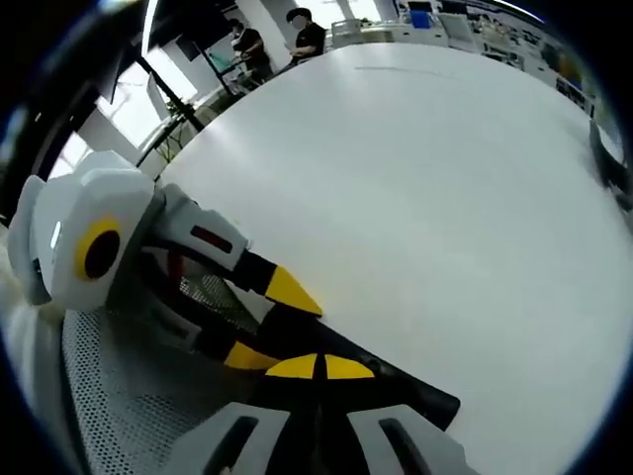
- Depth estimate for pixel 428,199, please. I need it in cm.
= 16.7
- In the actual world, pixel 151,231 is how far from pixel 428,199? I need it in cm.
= 21.0
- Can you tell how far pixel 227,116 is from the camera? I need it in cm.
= 54.9
